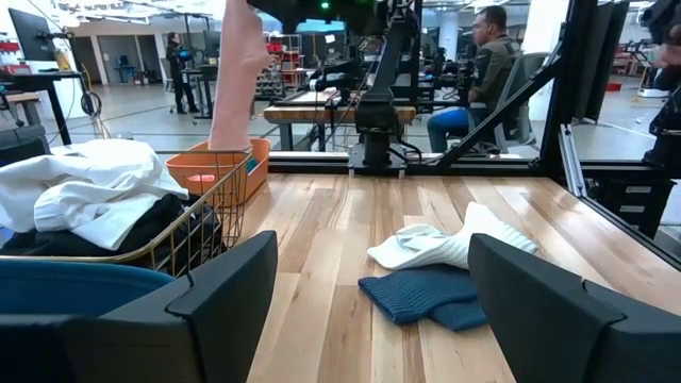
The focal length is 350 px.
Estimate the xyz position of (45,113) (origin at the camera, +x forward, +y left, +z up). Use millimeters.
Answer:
(3496, 3056, 839)

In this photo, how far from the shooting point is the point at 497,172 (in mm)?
746

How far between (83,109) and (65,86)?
0.848ft

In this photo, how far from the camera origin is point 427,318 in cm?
34.6

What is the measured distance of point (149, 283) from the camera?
18.8 centimetres

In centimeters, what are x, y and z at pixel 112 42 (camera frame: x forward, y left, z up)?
(444.5, 301.2, 199.8)

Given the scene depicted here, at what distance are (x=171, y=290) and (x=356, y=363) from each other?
0.27 meters

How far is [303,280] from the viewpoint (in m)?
0.41

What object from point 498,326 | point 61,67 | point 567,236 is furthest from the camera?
point 61,67

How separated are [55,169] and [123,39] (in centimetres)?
529.4

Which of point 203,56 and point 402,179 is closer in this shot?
point 402,179

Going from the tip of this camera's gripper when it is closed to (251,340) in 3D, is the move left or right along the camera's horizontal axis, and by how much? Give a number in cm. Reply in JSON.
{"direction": "left", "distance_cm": 3.3}

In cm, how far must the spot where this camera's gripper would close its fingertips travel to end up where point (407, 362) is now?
23.2

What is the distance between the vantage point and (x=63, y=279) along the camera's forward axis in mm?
199

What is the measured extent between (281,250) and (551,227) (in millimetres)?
404

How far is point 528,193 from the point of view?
0.65 m

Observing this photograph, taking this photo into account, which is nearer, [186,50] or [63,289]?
[63,289]

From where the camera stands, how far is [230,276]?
7.4 centimetres

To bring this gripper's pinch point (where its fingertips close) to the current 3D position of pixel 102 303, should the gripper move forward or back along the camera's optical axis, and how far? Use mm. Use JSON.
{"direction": "forward", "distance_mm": 88}

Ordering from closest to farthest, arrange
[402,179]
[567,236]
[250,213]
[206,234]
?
[206,234]
[567,236]
[250,213]
[402,179]

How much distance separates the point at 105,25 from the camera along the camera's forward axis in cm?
434.7

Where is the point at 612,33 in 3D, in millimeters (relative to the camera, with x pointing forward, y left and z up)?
(624, -493, 296)

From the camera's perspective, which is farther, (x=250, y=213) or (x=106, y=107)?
(x=106, y=107)

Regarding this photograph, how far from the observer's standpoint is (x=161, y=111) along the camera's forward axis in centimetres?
466.9

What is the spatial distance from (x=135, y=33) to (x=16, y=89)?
1789 mm

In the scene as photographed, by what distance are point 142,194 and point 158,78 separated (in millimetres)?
5259

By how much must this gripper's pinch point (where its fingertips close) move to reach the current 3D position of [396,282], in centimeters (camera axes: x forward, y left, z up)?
(27.6, -4.9, -7.9)
